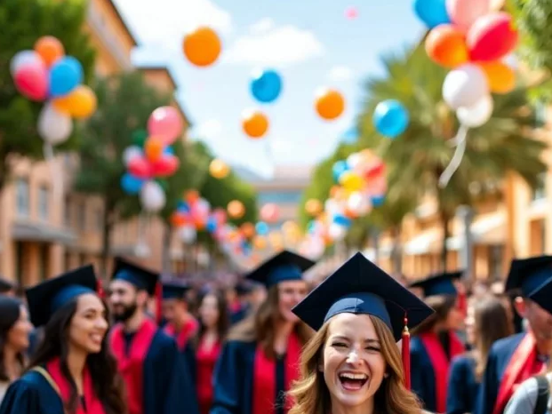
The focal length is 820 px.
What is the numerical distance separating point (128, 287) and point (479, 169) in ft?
42.2

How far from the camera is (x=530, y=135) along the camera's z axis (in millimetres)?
18375

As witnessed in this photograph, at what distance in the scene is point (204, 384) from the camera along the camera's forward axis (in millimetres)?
7341

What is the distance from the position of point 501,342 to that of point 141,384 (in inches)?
87.0

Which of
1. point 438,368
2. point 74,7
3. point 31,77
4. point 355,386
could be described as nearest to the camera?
point 355,386

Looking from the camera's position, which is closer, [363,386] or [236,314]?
[363,386]

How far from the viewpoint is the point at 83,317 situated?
12.8 ft

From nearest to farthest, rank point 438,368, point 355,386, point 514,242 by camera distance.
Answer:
1. point 355,386
2. point 438,368
3. point 514,242

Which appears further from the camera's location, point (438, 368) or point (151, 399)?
point (438, 368)

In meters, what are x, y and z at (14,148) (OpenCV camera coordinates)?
(-5.24, -1.17, 16.26)

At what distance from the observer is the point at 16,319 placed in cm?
480

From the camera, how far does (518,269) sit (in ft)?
14.3

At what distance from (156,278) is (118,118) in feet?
72.0

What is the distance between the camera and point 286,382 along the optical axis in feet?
16.5

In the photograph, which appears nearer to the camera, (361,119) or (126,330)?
(126,330)

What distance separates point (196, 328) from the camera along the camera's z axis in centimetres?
837

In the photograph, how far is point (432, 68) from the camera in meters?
18.3

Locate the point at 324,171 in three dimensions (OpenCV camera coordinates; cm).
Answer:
(274, -206, 4665)

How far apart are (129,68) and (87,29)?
10.3m

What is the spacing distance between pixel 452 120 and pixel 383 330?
52.1ft

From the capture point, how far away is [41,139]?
52.7 ft

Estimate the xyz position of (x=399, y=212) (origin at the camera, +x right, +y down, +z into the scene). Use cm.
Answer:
(370, 17, 2453)

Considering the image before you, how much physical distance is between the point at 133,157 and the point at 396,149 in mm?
5916
